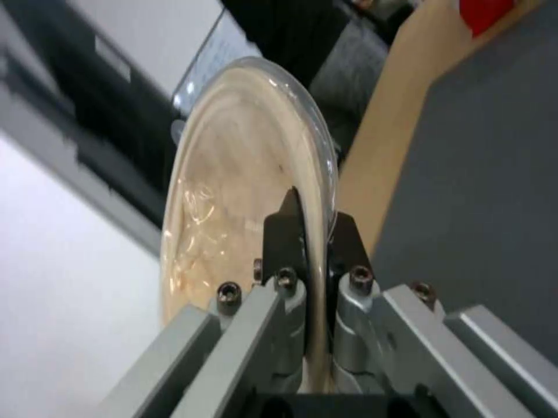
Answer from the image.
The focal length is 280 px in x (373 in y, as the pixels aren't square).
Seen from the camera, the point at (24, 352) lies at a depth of 508 millimetres.
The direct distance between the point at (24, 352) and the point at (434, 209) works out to 712 millimetres.
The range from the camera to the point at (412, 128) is 535 millimetres.
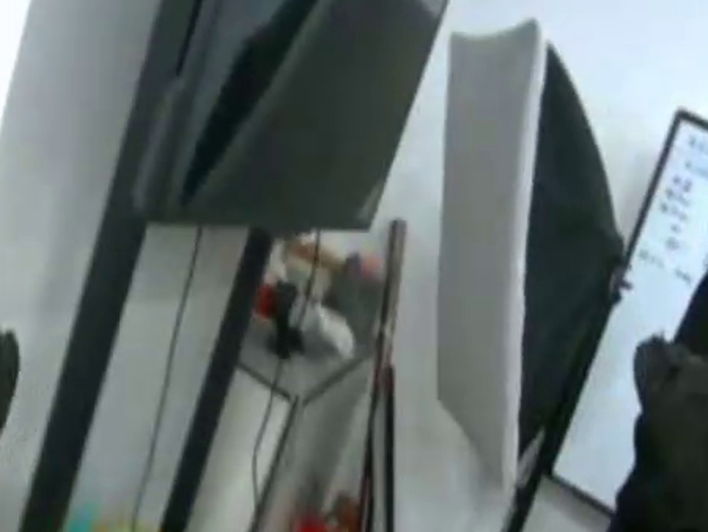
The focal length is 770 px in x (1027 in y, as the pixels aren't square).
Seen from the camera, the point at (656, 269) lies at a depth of 2367 millimetres.
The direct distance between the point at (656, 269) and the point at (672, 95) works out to 467 millimetres.
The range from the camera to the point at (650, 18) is 2579 millimetres.
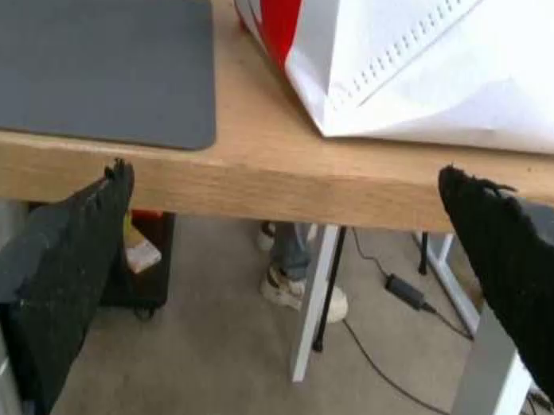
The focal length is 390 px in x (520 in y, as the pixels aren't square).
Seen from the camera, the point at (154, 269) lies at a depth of 1188 millimetres.
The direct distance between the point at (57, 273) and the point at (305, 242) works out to 1236 millimetres.
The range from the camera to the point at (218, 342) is 1129 millimetres.
